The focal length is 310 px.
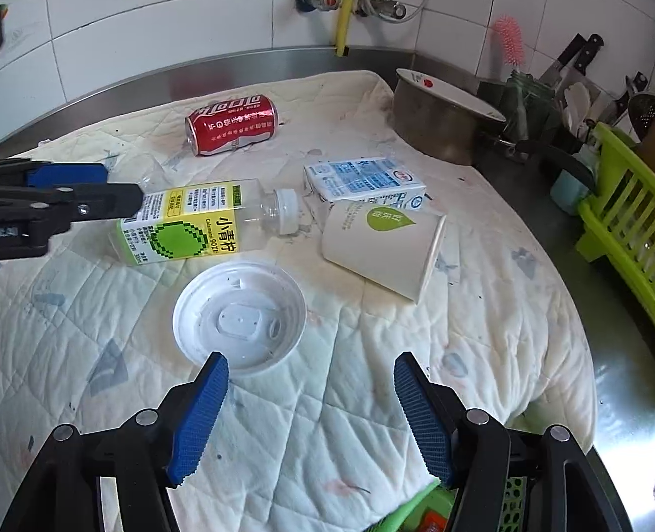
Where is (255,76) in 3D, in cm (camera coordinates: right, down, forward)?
(-10.7, -29.7, 40.7)

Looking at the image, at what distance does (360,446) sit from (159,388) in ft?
0.469

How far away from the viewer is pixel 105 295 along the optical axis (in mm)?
221

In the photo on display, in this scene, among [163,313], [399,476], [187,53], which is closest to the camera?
[399,476]

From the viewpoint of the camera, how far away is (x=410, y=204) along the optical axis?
0.299 m

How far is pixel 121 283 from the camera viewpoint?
9.09 inches

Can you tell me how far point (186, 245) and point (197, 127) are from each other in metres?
0.174

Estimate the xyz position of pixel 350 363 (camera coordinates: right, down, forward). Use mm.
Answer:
(17, 69, 209)

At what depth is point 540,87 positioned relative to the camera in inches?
15.02

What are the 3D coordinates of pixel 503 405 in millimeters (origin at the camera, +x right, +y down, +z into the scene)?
(140, 107, 196)

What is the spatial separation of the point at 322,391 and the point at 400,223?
0.127m

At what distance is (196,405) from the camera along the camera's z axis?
0.253 ft

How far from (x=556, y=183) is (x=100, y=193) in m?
0.606

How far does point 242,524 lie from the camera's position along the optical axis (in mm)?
131

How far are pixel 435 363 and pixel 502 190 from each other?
328 millimetres

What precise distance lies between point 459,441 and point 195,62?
0.492 meters

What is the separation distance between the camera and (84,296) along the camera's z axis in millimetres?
217

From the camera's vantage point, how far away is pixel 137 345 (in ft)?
0.651

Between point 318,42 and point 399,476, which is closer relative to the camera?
point 399,476

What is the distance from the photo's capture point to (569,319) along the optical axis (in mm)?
247

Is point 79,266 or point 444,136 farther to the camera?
point 444,136

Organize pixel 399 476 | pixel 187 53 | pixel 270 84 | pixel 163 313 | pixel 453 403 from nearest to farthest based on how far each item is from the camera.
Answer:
1. pixel 453 403
2. pixel 399 476
3. pixel 163 313
4. pixel 187 53
5. pixel 270 84

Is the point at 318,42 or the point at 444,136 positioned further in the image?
the point at 318,42
